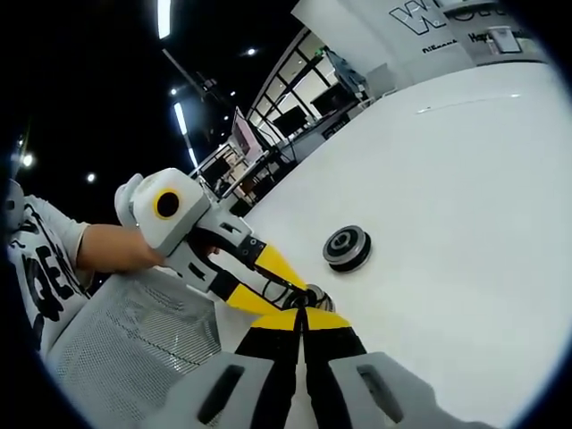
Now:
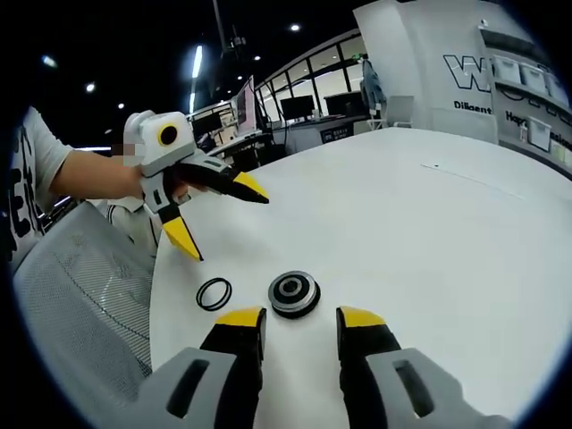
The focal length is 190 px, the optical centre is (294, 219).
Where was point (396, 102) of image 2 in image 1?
[374, 76]
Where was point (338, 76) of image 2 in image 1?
[312, 77]
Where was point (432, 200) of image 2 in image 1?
[435, 134]
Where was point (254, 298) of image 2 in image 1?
[313, 274]
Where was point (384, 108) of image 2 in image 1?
[367, 87]
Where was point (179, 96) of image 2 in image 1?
[179, 156]
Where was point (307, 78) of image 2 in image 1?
[286, 92]
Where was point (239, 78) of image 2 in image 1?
[226, 118]
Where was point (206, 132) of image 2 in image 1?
[218, 178]
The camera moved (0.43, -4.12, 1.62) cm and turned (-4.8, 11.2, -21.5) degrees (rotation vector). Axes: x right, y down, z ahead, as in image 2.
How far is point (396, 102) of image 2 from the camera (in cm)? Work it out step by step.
Same point in image 1: (374, 76)
Lens distortion: too large to triangulate
Depth by eye ≈ 170.7 cm
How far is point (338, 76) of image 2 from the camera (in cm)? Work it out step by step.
Same point in image 1: (312, 77)
Lens distortion: too large to triangulate
Depth by eye ≈ 275.8 cm
